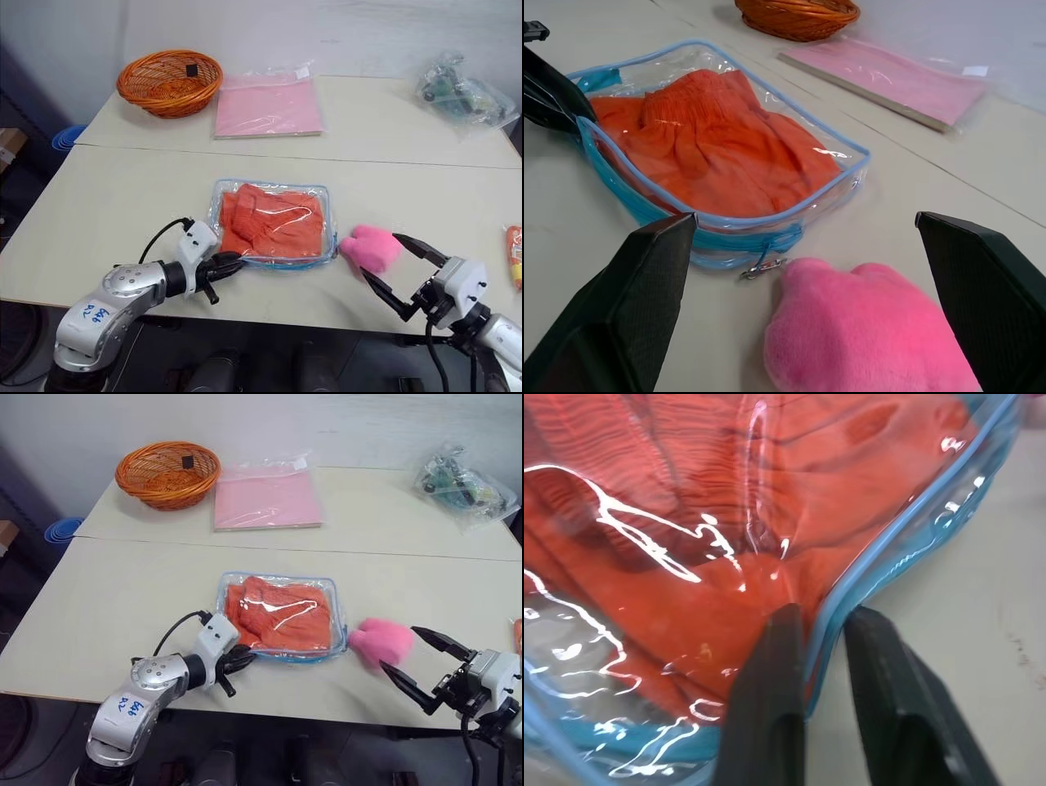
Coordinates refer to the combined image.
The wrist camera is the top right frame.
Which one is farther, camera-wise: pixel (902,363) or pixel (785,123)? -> pixel (785,123)
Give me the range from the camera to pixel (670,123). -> 268 mm
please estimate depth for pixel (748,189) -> 231 mm
